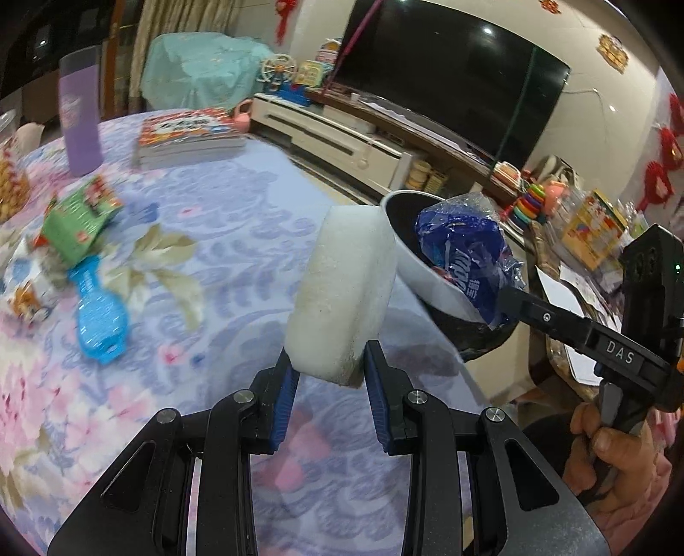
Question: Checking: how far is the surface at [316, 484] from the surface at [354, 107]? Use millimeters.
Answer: 1462

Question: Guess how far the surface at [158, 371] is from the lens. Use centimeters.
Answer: 13.3

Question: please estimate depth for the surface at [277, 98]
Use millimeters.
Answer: 1424

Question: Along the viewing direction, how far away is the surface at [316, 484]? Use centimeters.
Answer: 11.7

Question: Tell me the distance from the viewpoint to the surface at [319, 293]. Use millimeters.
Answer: 105

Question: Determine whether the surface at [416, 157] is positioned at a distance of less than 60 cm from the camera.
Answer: no

